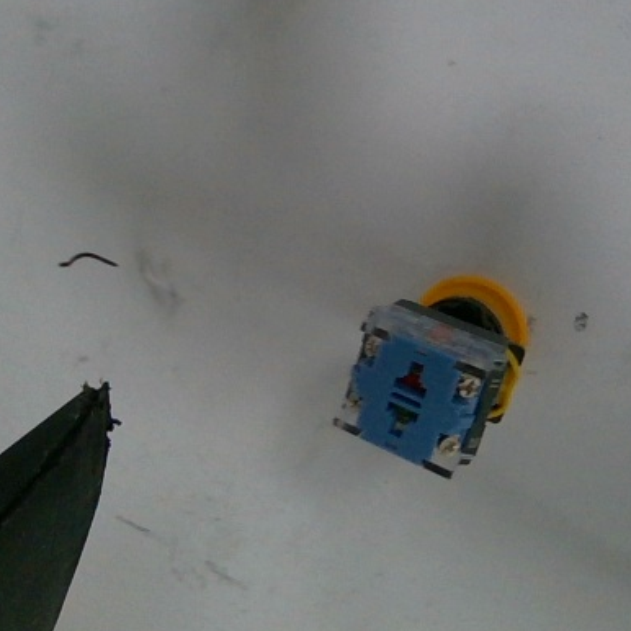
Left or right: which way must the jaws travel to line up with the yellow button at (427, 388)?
Right.
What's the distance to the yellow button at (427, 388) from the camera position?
15.6 cm.
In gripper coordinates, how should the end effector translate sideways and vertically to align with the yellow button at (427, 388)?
Right: 1.9 cm, down: 3.6 cm.
